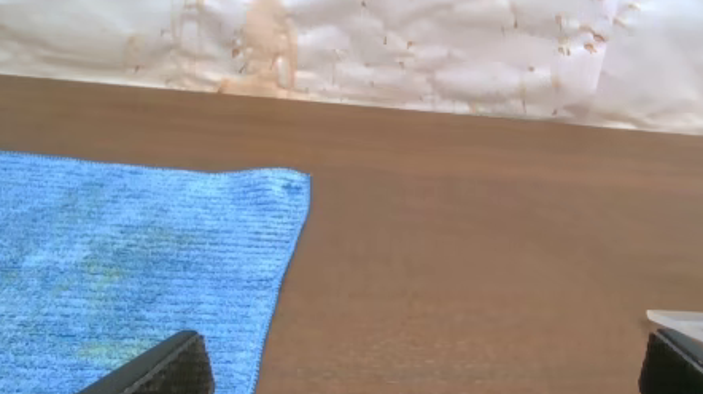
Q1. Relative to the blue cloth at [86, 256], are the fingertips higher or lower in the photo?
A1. lower

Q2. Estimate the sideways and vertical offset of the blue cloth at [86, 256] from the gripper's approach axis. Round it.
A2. left by 23 cm and down by 13 cm

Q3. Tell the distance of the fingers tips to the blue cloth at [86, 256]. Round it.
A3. 33 cm

